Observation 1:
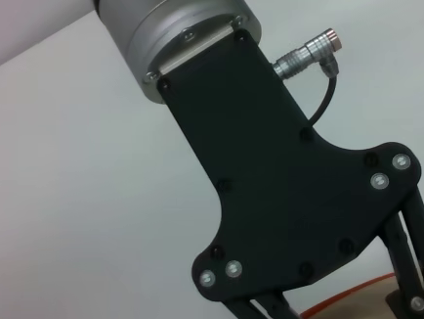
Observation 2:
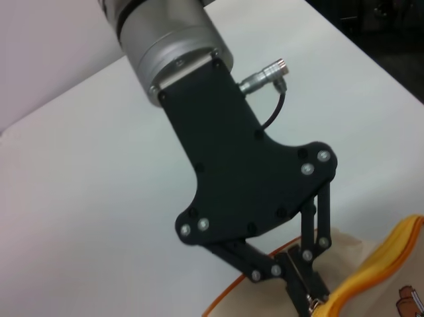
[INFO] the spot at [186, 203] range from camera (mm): 510
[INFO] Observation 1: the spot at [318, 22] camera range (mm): 593
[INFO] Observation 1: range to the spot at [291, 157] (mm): 209
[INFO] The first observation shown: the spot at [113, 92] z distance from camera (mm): 667
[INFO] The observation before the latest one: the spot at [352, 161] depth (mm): 205
